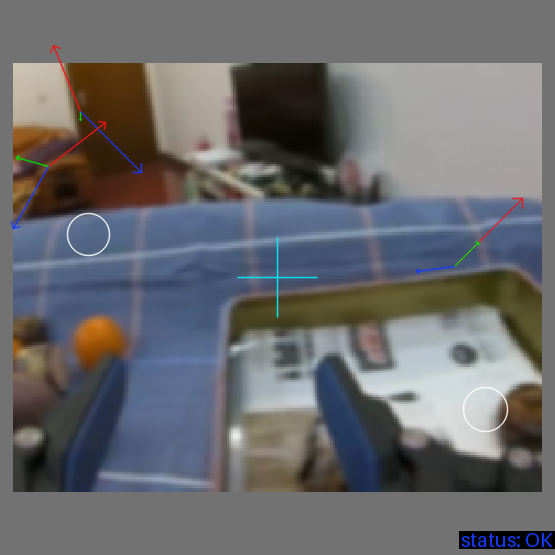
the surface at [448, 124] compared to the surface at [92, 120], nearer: surface at [448, 124]
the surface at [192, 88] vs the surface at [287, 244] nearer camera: surface at [287, 244]
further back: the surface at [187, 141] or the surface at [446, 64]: surface at [187, 141]
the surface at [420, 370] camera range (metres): 0.223
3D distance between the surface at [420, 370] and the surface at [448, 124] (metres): 1.123
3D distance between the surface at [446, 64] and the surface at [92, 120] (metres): 3.763
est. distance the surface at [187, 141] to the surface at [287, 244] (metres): 3.450
